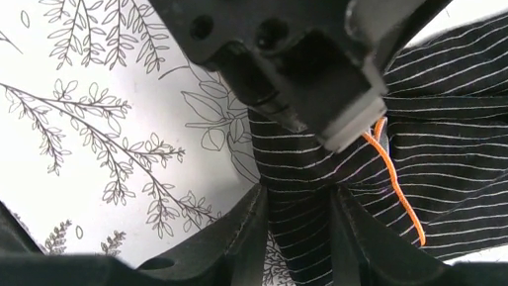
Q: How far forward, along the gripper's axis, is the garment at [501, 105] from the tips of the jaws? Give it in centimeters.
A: 2.3 centimeters
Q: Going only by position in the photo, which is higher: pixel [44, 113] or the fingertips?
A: pixel [44, 113]
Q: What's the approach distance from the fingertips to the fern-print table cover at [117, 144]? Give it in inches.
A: 0.5 inches
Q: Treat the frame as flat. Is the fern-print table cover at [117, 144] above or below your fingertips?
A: above
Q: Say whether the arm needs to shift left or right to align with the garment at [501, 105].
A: right
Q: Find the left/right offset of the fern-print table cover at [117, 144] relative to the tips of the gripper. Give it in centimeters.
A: left by 6.8 centimeters
